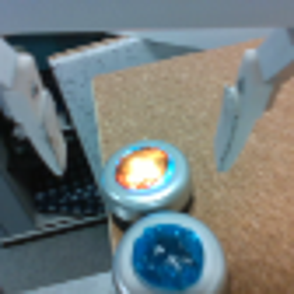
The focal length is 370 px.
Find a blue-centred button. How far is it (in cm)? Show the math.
Pixel: (166, 257)
Edges: (134, 257), (201, 257)
Span in the image = 201 - 134 = 67 px
True span ~ 3.9 cm
Depth = focal length * true span / span in the image = 370 * 3.9 / 67 = 21.5 cm
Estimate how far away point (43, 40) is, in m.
1.424
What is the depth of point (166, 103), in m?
0.389
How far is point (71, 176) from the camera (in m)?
1.889
